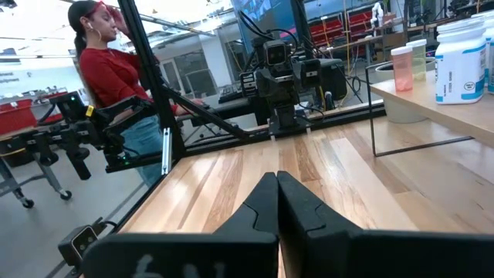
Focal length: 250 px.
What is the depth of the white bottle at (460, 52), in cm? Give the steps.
Real size ≈ 8.3 cm
Edge pixels: (460, 21), (460, 103)
Size in the image = 103 − 21 = 82 px
Depth = focal length × real size / size in the image = 250 × 8.3 / 82 = 25.3 cm
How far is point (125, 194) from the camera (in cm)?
295.0
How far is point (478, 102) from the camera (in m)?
0.26
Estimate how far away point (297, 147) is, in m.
0.66
